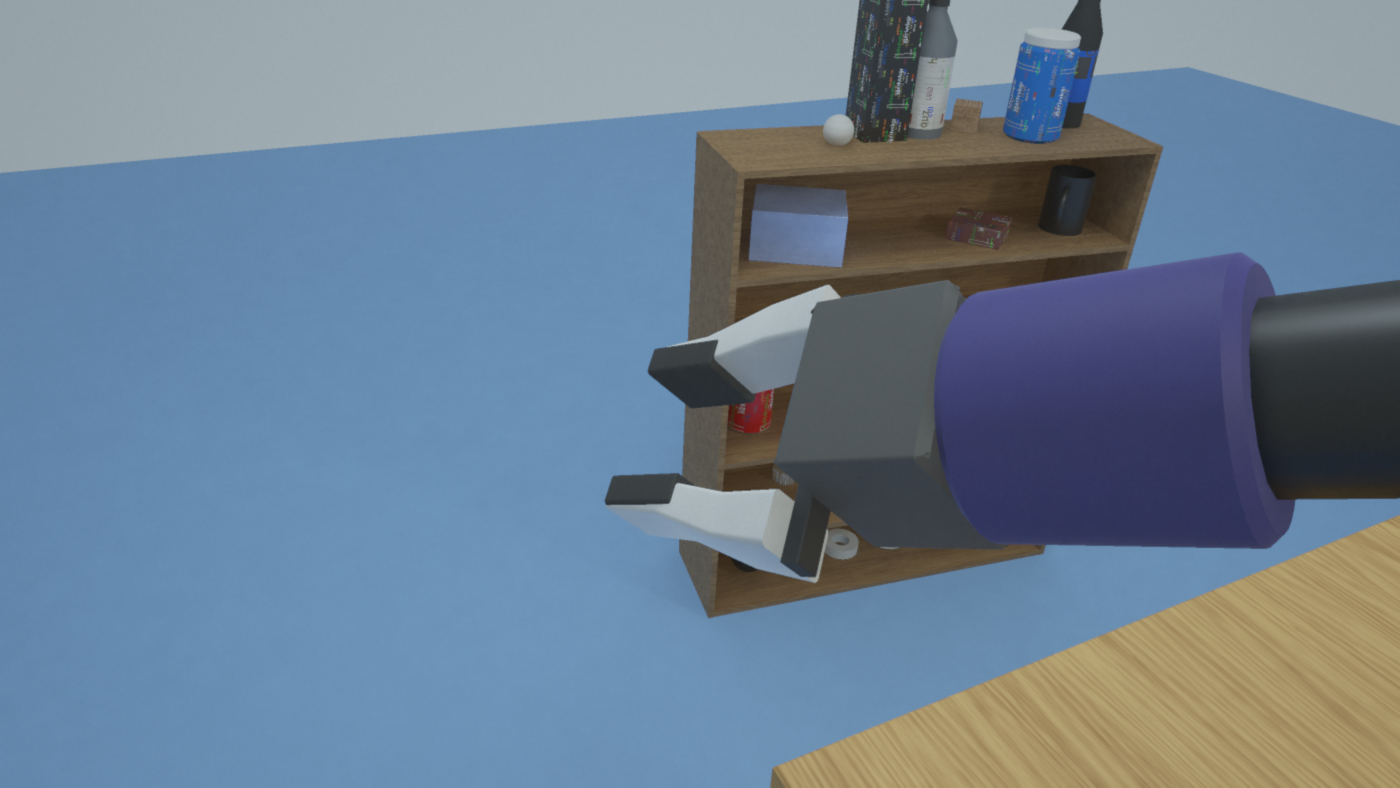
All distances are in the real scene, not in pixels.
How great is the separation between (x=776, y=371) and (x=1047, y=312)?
0.11 m

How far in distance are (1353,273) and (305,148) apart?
12.063ft

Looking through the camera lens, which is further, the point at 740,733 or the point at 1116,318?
the point at 740,733

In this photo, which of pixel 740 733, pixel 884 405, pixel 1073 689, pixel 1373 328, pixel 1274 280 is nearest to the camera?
pixel 1373 328

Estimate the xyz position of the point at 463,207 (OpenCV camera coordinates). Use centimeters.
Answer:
(-79.0, -62.3, 325.0)

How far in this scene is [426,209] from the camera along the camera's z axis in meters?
3.22

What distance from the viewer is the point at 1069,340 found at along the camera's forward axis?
214 millimetres

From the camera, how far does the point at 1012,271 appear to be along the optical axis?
1.70 meters

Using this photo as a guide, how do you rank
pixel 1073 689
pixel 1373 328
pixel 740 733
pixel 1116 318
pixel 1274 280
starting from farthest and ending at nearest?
pixel 1274 280 > pixel 740 733 > pixel 1073 689 > pixel 1116 318 > pixel 1373 328

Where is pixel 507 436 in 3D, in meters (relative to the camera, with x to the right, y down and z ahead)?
(-0.417, 0.092, 2.104)

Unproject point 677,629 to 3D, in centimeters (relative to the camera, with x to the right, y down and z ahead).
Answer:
(-3.8, 39.6, 163.6)

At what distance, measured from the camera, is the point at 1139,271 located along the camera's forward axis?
0.22 m

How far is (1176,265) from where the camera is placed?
21.6 centimetres

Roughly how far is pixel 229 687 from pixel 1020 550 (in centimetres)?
137.9

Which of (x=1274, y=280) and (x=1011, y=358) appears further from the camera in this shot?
(x=1274, y=280)

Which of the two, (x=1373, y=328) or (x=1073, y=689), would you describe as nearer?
(x=1373, y=328)

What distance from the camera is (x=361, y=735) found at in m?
1.43

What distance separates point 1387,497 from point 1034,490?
2.65 inches

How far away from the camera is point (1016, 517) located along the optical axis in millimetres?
228

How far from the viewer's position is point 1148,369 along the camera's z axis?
0.20 m

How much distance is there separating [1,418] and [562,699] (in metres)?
1.47

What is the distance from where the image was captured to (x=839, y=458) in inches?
9.55

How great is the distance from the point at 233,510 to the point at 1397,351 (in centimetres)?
196.8
